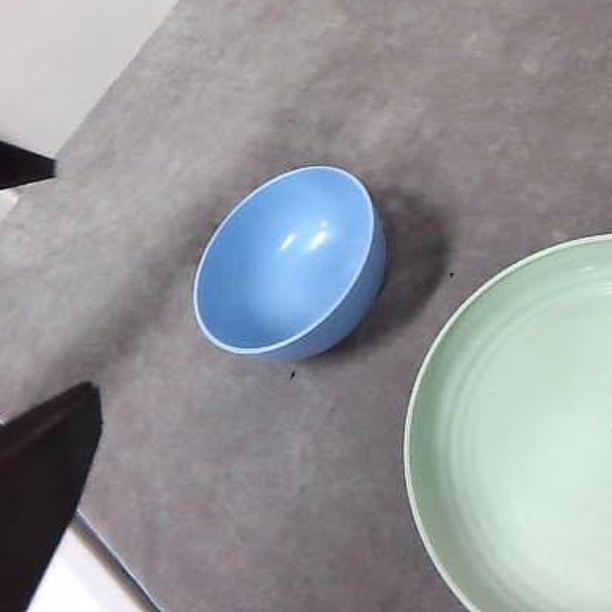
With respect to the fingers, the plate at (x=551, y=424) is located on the right.
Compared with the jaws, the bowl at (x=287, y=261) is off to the left.
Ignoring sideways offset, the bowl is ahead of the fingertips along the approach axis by 358 millimeters.
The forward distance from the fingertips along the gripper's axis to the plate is 189 millimeters.
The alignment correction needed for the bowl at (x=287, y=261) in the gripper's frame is 51 millimeters to the left and 129 millimeters down.
